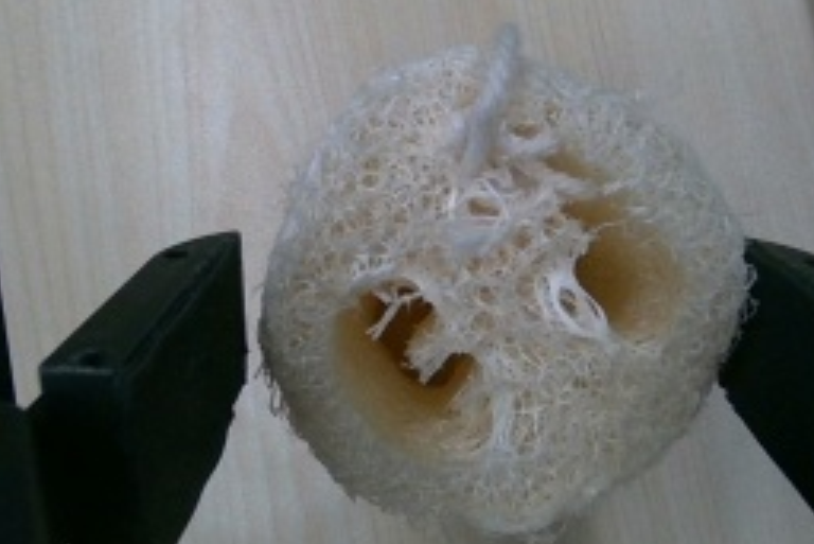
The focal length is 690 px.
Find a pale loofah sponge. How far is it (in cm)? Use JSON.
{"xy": [507, 275], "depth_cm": 8.4}
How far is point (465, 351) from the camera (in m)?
0.088
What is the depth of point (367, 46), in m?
0.169
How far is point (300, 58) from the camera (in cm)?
17.0
